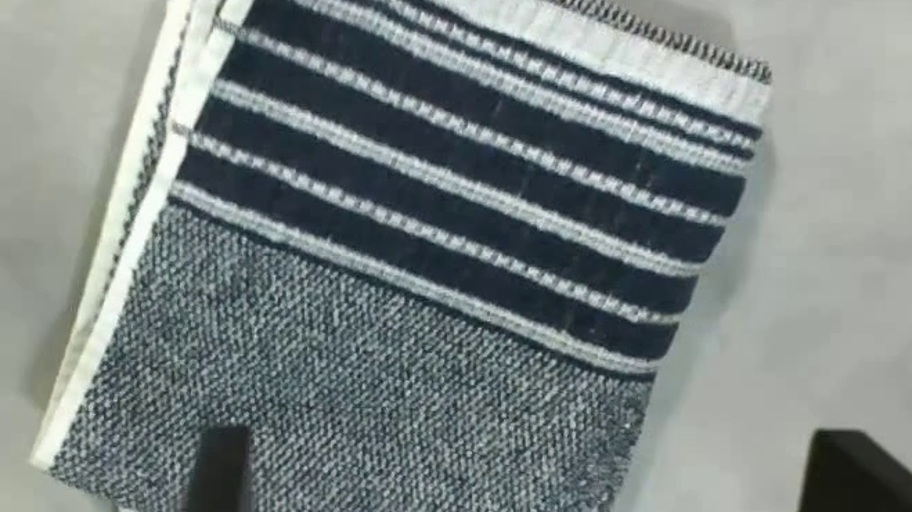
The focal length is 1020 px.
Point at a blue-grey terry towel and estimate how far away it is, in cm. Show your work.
Location: (438, 152)
Endpoints: (120, 170), (652, 376)
Size in pixels = √((652 − 120)² + (376 − 170)²) = 570 px
Physical size ≈ 22.3 cm
Distance = focal length × physical size / size in pixels = 1020 × 22.3 / 570 = 39.9 cm
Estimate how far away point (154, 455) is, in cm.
41.1
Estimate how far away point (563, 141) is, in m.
0.377
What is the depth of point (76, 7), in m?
0.372
